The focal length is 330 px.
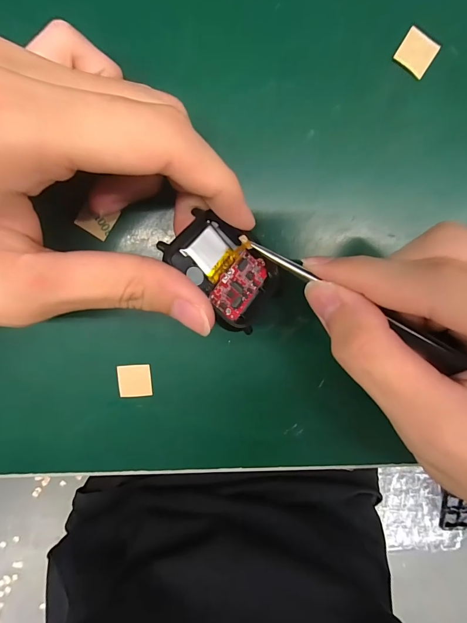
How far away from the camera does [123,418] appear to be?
0.522 ft

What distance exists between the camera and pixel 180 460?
0.163 metres

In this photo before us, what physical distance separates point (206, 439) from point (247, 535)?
214 mm

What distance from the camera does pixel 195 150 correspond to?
0.331ft

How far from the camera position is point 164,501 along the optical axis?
33.0 cm

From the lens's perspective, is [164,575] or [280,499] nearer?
[164,575]

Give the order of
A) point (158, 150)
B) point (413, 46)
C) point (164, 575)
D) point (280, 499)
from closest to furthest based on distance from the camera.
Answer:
point (158, 150) → point (413, 46) → point (164, 575) → point (280, 499)

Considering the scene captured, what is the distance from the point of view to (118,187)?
12.8 centimetres

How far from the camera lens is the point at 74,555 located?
1.047ft

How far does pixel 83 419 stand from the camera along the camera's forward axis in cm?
16.0

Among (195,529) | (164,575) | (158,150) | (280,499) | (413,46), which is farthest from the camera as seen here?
(280,499)

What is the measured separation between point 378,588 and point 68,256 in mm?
464

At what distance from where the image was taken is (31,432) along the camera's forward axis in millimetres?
160

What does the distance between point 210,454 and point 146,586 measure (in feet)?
0.647

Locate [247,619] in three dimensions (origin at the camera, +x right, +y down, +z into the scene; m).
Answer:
(0.011, 0.245, 0.261)

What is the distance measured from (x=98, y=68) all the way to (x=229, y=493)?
36.1cm

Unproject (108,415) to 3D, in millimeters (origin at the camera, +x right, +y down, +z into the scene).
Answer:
(-60, 50, 159)

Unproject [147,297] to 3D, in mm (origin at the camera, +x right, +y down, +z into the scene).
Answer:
(-29, -5, 112)

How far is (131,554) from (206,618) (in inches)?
3.31

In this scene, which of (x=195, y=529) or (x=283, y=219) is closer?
(x=283, y=219)

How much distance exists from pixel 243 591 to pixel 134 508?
124 mm

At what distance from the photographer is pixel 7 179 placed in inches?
3.20

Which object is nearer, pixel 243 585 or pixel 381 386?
pixel 381 386
